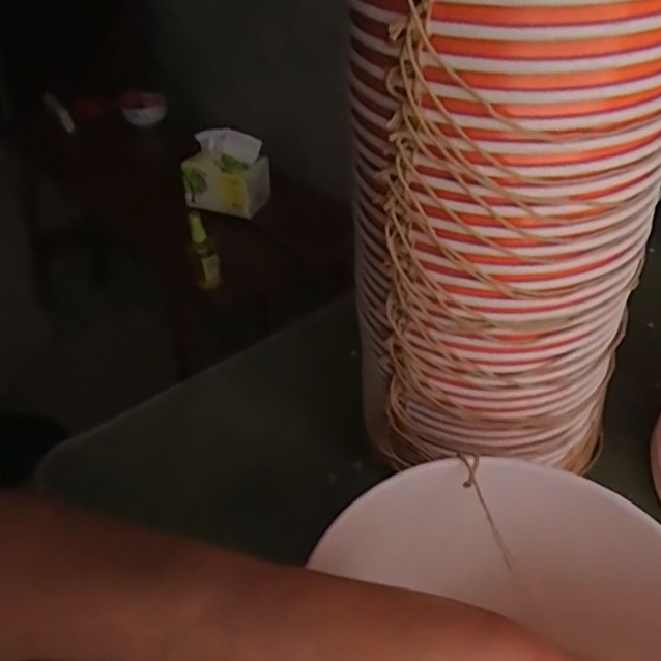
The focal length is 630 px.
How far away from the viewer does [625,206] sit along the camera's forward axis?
29.7 cm

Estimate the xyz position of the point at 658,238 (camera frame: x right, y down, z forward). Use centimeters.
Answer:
(32.3, -9.0, 61.9)

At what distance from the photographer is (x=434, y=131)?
269 mm

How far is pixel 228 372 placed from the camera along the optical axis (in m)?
0.545

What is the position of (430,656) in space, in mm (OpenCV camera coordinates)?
(28, 90, 173)

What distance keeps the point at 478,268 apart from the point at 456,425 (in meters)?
0.117

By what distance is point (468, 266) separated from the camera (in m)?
0.306

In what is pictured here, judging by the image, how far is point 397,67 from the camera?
0.873ft

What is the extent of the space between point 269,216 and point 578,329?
0.954 metres

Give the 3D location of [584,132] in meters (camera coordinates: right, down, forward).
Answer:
(0.107, -0.084, 0.265)

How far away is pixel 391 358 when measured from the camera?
0.370 metres

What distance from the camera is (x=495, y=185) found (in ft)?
0.908

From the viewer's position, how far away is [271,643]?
18.2 cm

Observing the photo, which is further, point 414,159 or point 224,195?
point 224,195

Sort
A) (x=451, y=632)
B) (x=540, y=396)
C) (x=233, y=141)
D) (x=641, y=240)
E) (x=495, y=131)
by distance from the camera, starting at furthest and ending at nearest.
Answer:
1. (x=233, y=141)
2. (x=540, y=396)
3. (x=641, y=240)
4. (x=495, y=131)
5. (x=451, y=632)

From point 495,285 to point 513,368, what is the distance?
58 millimetres

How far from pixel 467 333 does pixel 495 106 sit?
119 millimetres

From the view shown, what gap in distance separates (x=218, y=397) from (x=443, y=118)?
13.47 inches

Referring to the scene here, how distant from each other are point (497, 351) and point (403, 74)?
5.98 inches

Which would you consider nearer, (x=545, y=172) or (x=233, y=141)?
(x=545, y=172)

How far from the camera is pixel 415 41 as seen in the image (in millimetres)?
252

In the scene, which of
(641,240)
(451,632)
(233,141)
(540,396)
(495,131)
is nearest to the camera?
(451,632)

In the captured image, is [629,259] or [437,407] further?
[437,407]
